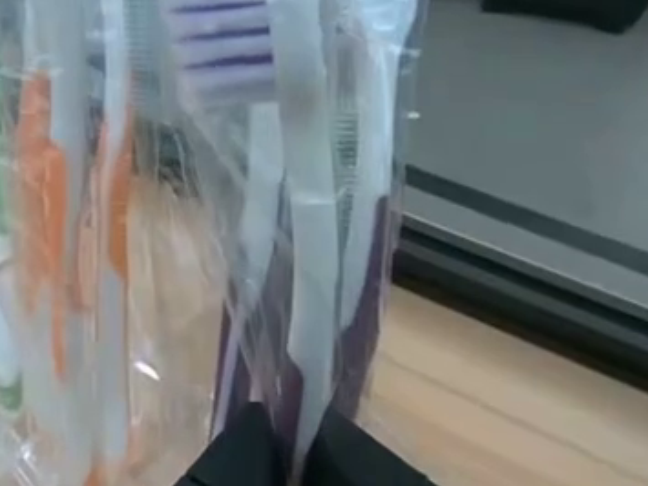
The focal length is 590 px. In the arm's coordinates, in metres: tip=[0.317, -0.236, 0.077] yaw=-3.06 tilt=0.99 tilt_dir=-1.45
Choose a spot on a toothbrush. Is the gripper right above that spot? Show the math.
Toothbrush: pixel (364, 260)
Going straight down, the gripper lands at: (298, 426)
Gap right in the image ~ 0.010 m
Gap up in the image ~ 0.010 m
Image right, in the arm's axes = (cos(yaw), sin(yaw)) = (cos(-3.06), sin(-3.06)) = (-0.997, -0.082)
Image up, in the arm's axes = (-sin(yaw), cos(yaw)) = (0.082, -0.997)
Move = gap right * image right + gap up * image up = 0.010 * (-0.997, -0.082) + 0.010 * (0.082, -0.997) = (-0.009, -0.011) m
New position = tip + move = (0.317, -0.236) + (-0.009, -0.011) = (0.308, -0.247) m
Length of the move = sqrt((-0.009)**2 + (-0.011)**2) = 0.014 m
Lined up (within 0.02 m)? 0.014 < 0.02, so yes
